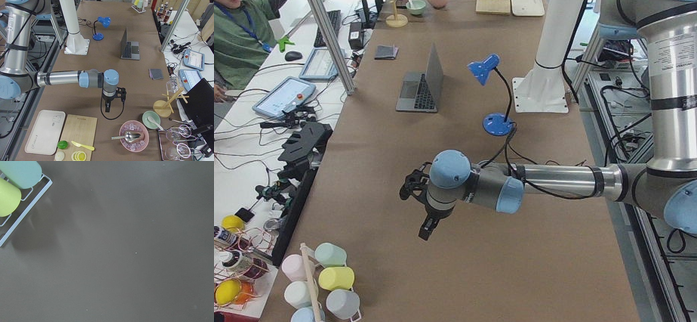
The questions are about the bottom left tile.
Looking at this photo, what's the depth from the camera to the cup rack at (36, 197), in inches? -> 16.2 in
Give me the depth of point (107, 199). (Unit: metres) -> 0.416 m
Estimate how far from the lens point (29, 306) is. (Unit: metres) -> 0.376 m
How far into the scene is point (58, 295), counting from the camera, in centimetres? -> 37.8 cm
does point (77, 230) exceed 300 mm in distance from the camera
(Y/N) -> Y
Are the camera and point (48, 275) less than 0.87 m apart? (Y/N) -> Y
